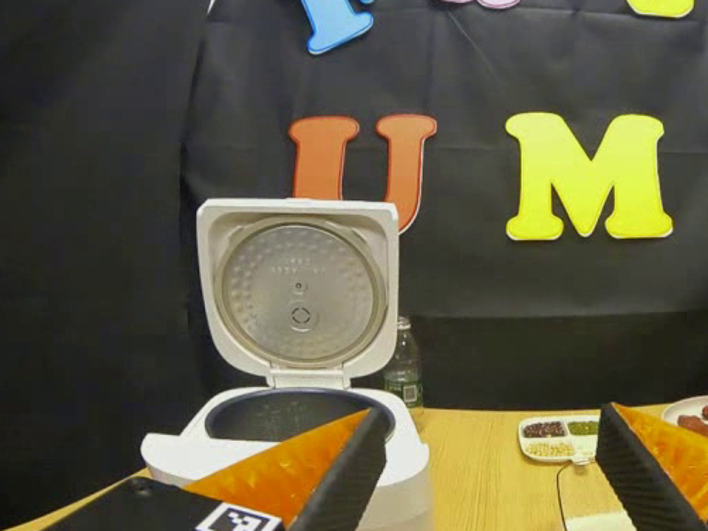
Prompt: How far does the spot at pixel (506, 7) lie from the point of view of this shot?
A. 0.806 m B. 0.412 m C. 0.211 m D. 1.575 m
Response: A

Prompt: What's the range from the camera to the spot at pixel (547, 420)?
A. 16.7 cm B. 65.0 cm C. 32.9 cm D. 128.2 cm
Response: B

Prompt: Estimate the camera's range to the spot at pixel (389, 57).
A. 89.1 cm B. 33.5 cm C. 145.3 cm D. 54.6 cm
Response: A

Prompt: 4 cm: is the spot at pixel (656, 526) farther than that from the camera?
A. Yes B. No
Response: A

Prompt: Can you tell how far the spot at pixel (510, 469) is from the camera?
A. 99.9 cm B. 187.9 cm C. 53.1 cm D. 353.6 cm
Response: C

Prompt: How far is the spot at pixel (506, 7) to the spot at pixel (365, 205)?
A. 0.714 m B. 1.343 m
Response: A

